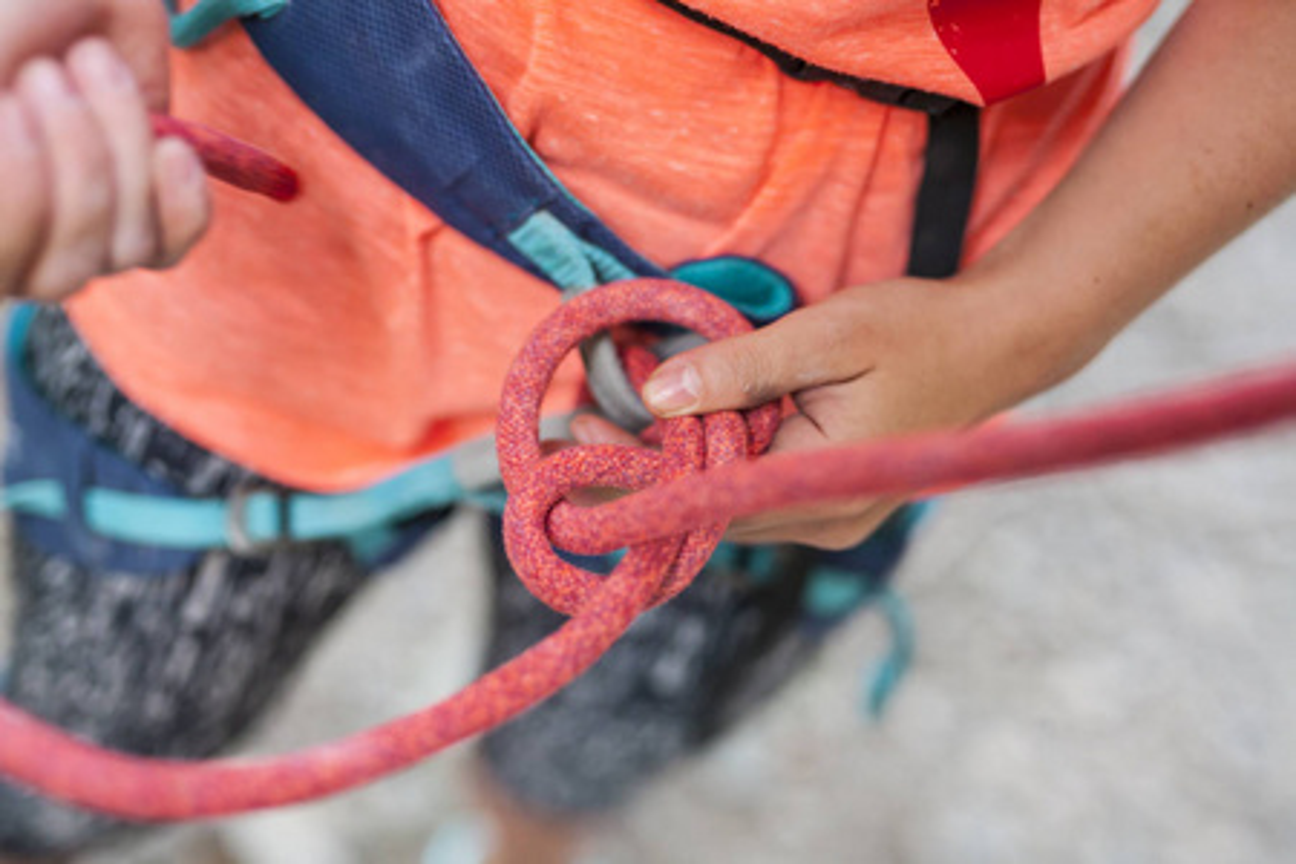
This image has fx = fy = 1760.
Operator: Q: distance between the rope loop @ [612, 462] and the surface at [1242, 162]?
Robot: Just about 5.8 inches.
Operator: Q: distance between the teal webbing strap @ [894, 655] and the red climbing rope @ [231, 159]?
Robot: Just about 12.0 inches.
Operator: Q: distance between the surface at [1231, 701] and the surface at [479, 151]?
Robot: Just about 19.1 inches.
Operator: Could you estimate how far the surface at [479, 151] is from the camera?
Robot: The camera is 13.5 inches from the surface at [479, 151].
Operator: Can you tell how much farther the camera is from the teal webbing strap @ [894, 655] than from the surface at [470, 266]?
Robot: It's 7.4 inches farther away.
Operator: How much distance separates the camera from the red climbing rope @ [231, 159]?
Robot: The depth is 13.3 inches.
Operator: Estimate depth: the surface at [1231, 701].
Robot: Roughly 28.1 inches from the viewpoint.
